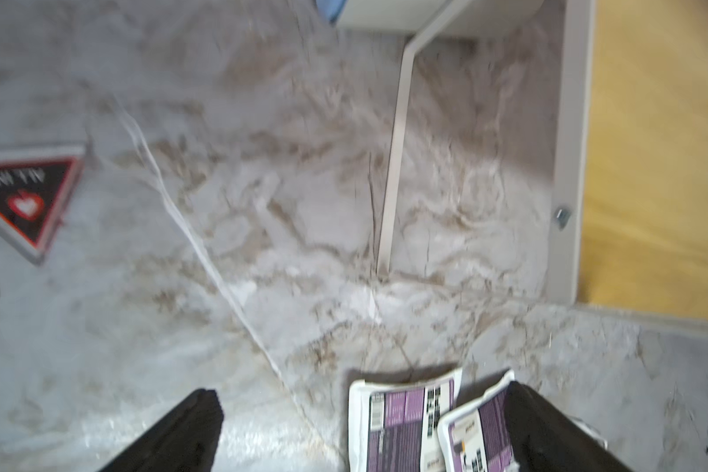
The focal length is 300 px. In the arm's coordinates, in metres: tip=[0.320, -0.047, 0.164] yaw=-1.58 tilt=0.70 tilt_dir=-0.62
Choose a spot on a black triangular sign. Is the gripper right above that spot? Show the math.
Black triangular sign: at (21, 196)
Going straight down, the gripper lands at: (276, 319)
Error right in the image ≈ -0.149 m
Error up in the image ≈ 0.078 m
Image right, in the arm's axes = (cos(yaw), sin(yaw)) = (cos(-1.58), sin(-1.58)) = (-0.009, -1.000)
Image up, in the arm's axes = (-sin(yaw), cos(yaw)) = (1.000, -0.009)
Move = error right × image right + error up × image up = -0.149 × (-0.009, -1.000) + 0.078 × (1.000, -0.009) = (0.079, 0.148) m
New position = tip + move = (0.320, -0.047) + (0.079, 0.148) = (0.399, 0.101) m
Distance to move = √(0.079² + 0.148²) = 0.168 m
Lined up (within 0.02 m)? 0.168 ≥ 0.02, so no
